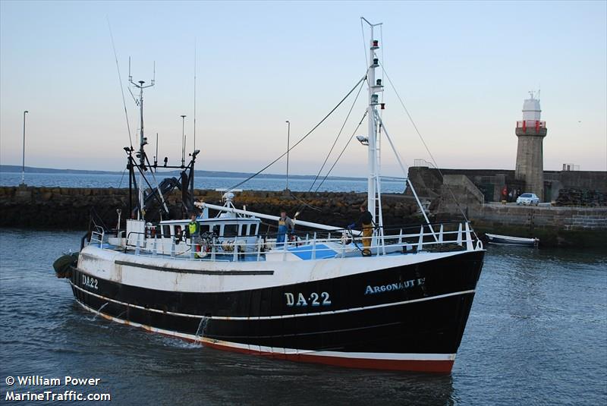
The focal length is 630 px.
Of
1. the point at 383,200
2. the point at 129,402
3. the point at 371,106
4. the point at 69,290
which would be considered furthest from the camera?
the point at 383,200

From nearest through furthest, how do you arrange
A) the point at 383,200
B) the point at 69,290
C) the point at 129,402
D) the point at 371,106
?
1. the point at 129,402
2. the point at 371,106
3. the point at 69,290
4. the point at 383,200

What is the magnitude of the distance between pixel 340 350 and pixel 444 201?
35.0 metres

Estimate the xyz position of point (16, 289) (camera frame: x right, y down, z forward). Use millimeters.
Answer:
(-10926, 3291, 23797)

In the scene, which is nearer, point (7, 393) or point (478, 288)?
point (7, 393)

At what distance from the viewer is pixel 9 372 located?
1498cm

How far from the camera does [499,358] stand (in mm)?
16969

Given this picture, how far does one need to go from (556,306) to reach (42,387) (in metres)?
18.1

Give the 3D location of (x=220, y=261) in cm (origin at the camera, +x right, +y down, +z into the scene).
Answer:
(-212, 149, 1598)

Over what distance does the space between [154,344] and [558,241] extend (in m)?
31.9

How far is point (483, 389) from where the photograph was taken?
14641mm

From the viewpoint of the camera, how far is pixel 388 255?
14.2 metres

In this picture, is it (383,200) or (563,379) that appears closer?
(563,379)

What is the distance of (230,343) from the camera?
52.2ft

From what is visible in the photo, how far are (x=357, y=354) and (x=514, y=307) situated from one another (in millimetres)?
10717

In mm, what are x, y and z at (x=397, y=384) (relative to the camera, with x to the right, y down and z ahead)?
(2120, 4102, 14148)

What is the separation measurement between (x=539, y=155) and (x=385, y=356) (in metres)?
42.7

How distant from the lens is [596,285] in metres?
27.7

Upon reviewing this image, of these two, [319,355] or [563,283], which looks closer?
[319,355]

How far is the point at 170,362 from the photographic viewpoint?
1552 cm

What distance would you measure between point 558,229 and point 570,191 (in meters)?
11.0

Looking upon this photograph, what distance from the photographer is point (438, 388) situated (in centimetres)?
1427

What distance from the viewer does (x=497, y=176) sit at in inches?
2063
